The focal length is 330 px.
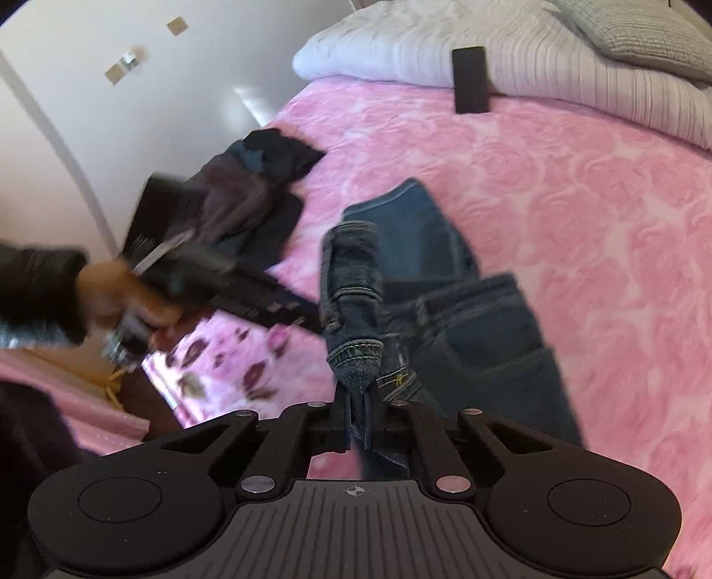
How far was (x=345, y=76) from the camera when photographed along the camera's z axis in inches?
29.07

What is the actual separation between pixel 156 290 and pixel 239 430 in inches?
7.42

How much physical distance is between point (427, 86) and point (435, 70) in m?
0.04

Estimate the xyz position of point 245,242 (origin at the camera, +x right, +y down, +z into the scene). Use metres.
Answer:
(-0.163, -0.109, 0.494)

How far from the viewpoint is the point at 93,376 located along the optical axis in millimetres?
1168

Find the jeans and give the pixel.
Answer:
(467, 321)

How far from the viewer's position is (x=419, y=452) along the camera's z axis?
0.07 m

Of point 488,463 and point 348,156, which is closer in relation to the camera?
point 488,463

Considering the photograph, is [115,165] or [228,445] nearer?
[228,445]

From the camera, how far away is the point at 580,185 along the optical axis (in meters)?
0.38

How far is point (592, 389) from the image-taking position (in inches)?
10.53

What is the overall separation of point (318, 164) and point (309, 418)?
572 millimetres

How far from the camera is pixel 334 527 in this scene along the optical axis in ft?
0.16

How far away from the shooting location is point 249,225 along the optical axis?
503mm

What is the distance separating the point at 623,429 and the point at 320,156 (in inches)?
24.88

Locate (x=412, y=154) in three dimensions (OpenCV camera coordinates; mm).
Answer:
(101, -258, 498)

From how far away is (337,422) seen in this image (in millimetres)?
92

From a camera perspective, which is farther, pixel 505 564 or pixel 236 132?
pixel 236 132
